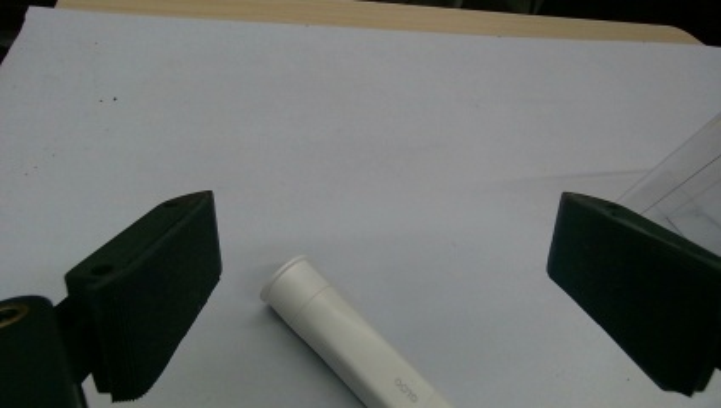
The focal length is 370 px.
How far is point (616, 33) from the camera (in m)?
0.497
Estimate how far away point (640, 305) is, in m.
0.075
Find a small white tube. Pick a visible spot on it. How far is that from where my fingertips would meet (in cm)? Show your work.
Where the fingertips would meet: at (392, 228), depth ~ 11.4 cm
Small white tube: at (339, 335), depth ~ 14.7 cm
Forward = object depth - fingertip depth = 14.7 - 11.4 = 3.3 cm
Right of the fingertips ~ -1.8 cm
Down from the fingertips ~ 4.5 cm
Total distance = sqrt(forward**2 + right**2 + down**2) = sqrt(3.3**2 + (-1.8)**2 + 4.5**2) = 5.9 cm
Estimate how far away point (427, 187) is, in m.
0.235
